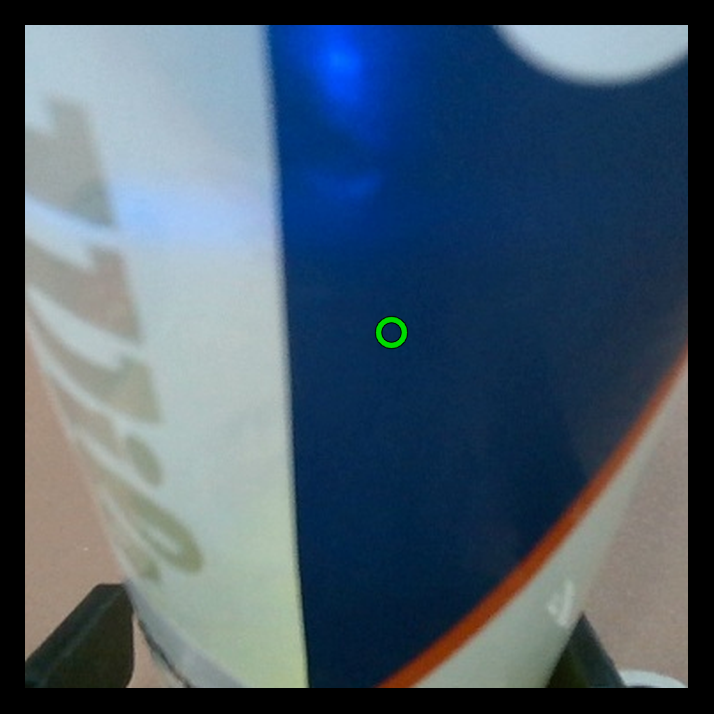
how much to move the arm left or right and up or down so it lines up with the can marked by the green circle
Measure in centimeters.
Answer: It needs 1.2 cm right and 7.5 cm up.
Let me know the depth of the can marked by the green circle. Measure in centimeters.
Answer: Close to 5.6 cm.
